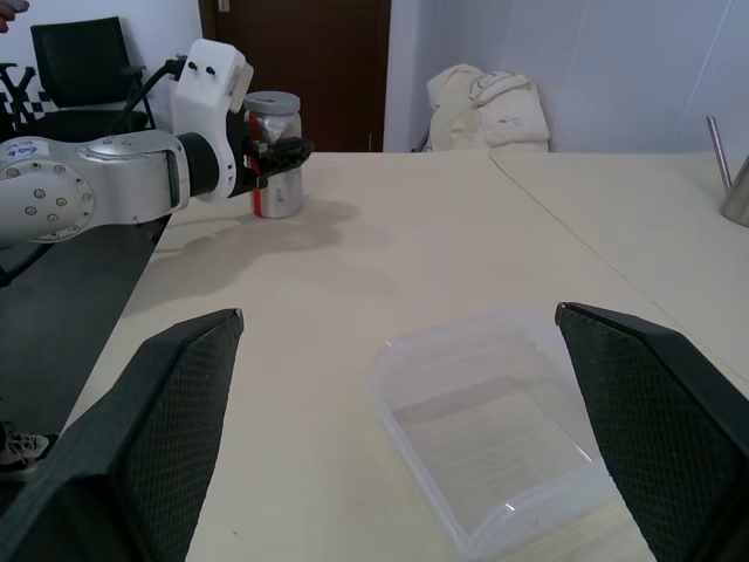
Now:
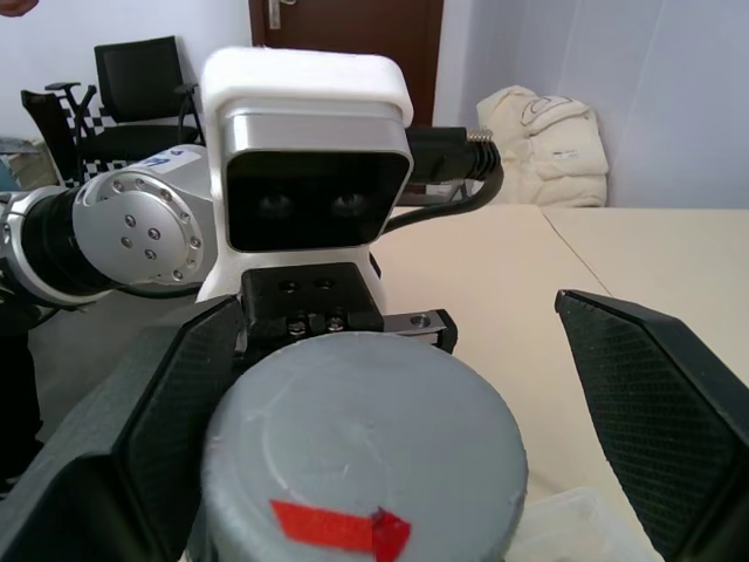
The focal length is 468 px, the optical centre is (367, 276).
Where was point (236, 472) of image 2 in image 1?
moved
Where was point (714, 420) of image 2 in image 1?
on the gripper
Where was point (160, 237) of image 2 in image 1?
moved
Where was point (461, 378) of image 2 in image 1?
moved
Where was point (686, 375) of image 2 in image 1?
on the gripper
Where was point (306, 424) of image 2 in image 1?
moved
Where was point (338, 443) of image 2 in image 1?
moved
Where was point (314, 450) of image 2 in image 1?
moved
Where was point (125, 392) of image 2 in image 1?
on the gripper
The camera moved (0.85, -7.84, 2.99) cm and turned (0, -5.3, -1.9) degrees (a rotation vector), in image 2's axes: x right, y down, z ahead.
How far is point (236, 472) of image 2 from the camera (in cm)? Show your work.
In image 1: it moved, so can't triangulate
Depth by eye ≈ 6.6 cm
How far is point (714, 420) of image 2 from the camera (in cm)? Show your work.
In image 1: it moves with the camera, so can't triangulate
Depth by eye ≈ 5.8 cm
